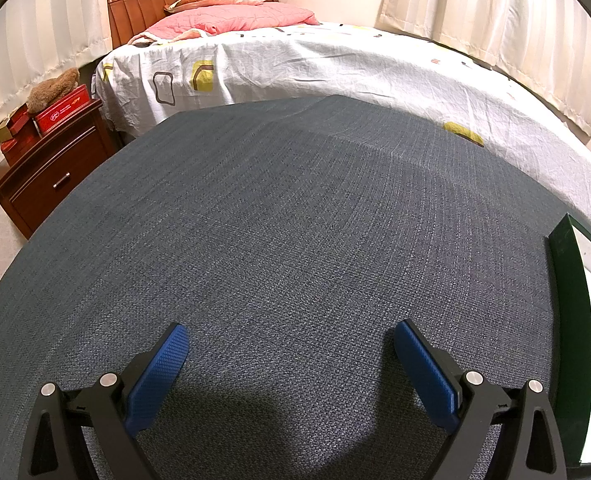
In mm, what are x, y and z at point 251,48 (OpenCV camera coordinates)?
(-89, -399, 410)

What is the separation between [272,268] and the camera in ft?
0.441

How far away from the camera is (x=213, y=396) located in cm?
9.0

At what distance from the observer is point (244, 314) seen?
0.117 meters

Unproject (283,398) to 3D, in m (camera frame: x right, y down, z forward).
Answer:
(-0.005, 0.067, 0.092)

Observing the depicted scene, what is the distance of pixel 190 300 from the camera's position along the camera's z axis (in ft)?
0.394

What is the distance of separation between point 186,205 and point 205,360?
0.356 feet

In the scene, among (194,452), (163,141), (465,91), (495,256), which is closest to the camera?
(194,452)

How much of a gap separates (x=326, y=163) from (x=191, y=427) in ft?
0.657

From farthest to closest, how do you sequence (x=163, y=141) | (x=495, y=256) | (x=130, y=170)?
(x=163, y=141), (x=130, y=170), (x=495, y=256)

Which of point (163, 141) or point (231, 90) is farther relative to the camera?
point (231, 90)

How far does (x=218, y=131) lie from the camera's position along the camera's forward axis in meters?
0.241

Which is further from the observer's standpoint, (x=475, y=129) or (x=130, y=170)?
(x=475, y=129)

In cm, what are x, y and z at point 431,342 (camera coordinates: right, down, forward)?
(6.9, 5.1, 10.7)

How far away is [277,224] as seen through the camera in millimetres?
155

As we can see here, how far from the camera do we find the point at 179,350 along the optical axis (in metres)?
0.096

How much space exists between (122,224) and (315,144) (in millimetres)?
178

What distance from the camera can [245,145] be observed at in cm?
22.0

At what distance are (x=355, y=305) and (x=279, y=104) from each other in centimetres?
28.2

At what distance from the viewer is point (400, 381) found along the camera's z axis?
9.6cm

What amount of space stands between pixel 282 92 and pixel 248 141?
277mm

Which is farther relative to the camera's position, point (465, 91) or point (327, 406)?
point (465, 91)

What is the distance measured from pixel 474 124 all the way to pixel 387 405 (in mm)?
420
